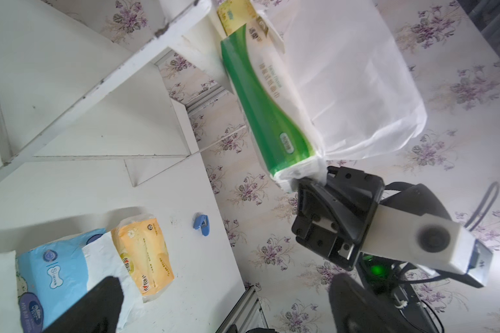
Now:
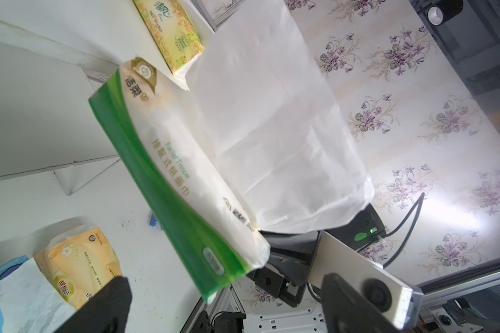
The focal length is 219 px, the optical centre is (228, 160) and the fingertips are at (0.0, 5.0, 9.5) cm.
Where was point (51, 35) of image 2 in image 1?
[199, 47]
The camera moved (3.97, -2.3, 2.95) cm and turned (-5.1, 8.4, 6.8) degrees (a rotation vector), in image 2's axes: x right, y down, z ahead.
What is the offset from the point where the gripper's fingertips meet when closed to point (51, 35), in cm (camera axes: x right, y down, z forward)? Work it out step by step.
Same point in image 1: (199, 47)
Lens distortion: small
With the camera's turn undone = (199, 47) rotated by (5.1, -8.4, -6.8) degrees = (147, 23)
Parallax in x = 147 - 51 = 96 px
Pixels from centre = 147 - 228 = -81 px
Depth = (focal length * move right - pixels from centre * move ahead) / parallax = (219 * 3.97 - (-81) * 2.95) / 96 = (869.43 - (-238.95)) / 96 = 1108.38 / 96 = 11.5 cm
Right of the camera: about -9.3 cm
Down from the camera: about -6.2 cm
From the fingertips = (right, down, depth) - fingertips = (-9.3, -6.2, 11.5) - (0.0, 5.0, 9.5) = (-9.3, -11.2, 2.0) cm
Between the fingers? no
